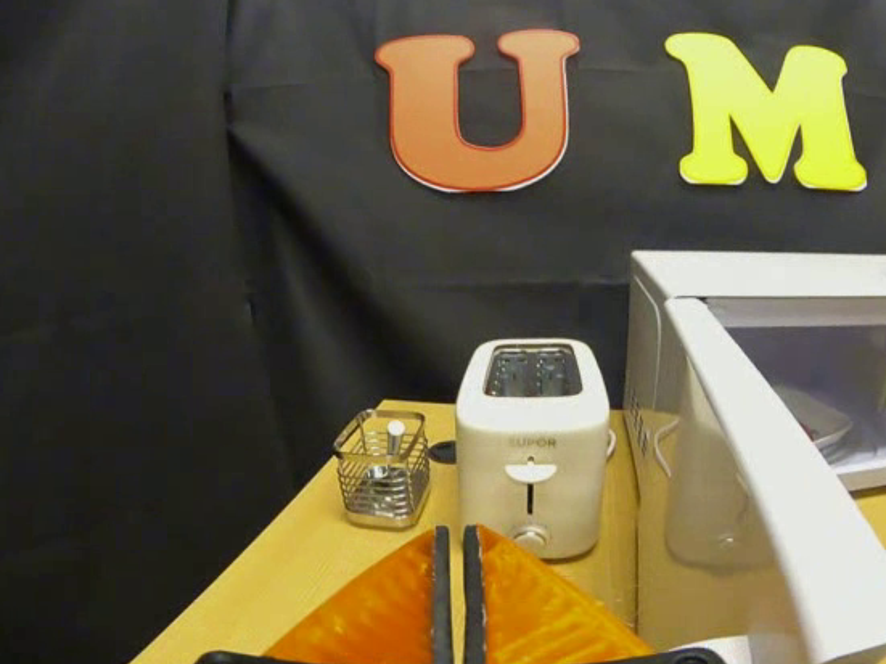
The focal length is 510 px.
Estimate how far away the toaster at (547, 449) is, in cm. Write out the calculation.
Real span ≈ 11.7 cm
Edges: (459, 449), (613, 449)
Span in pixels = 613 - 459 = 154 px
Depth = focal length · real span / span in pixels = 510 · 11.7 / 154 = 38.7 cm
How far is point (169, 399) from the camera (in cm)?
68.1
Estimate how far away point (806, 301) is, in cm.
33.7
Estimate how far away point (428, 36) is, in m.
0.690
